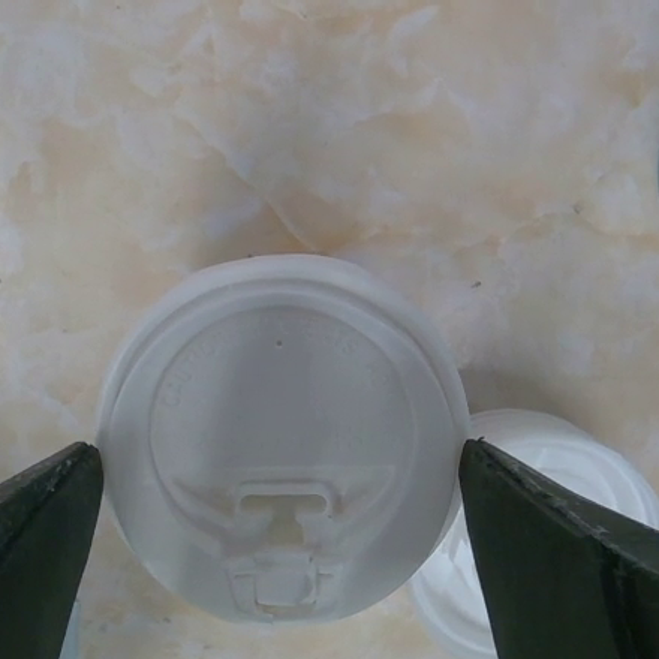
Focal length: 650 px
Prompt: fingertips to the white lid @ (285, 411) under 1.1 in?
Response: Yes.

